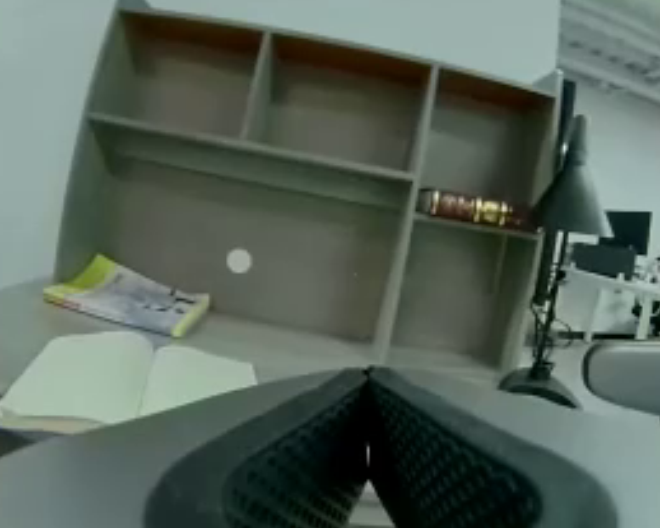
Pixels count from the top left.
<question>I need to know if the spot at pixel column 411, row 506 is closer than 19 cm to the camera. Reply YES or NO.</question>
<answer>YES</answer>
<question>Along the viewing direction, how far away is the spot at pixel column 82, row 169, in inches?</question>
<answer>26.8 in</answer>
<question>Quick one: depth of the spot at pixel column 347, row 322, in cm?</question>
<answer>82.9 cm</answer>
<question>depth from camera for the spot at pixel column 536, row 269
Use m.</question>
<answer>0.672 m</answer>
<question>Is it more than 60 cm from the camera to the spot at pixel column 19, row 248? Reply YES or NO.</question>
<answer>YES</answer>
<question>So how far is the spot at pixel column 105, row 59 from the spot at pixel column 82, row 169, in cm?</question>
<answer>21.9 cm</answer>
